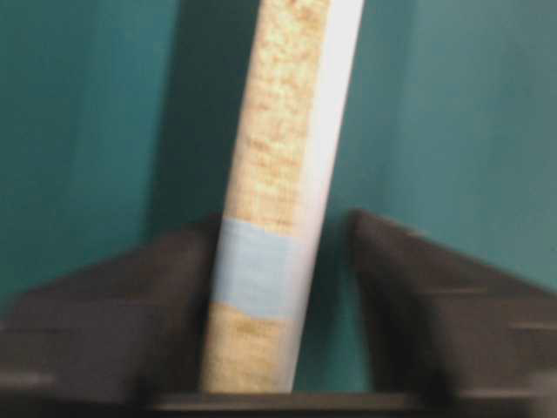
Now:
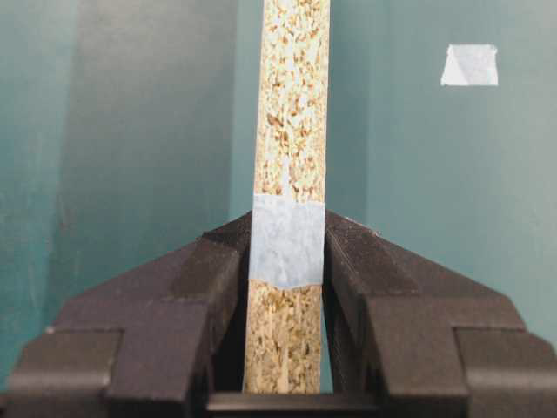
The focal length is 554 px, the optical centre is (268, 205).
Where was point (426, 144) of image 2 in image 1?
out of view
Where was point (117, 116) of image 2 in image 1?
out of view
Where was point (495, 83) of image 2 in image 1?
out of view
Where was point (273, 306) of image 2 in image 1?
moved
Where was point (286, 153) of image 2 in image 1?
moved
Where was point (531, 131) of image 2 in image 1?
out of view
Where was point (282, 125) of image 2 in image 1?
moved
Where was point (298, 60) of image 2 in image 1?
moved
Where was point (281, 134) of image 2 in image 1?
moved
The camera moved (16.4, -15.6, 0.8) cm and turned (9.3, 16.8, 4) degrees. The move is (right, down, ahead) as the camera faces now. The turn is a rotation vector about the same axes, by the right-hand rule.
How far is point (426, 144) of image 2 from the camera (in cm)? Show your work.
Same point in image 1: out of view, so can't triangulate
Depth ~ 22.6 cm
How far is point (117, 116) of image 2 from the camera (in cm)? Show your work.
Same point in image 1: out of view, so can't triangulate
Depth ~ 22.0 cm
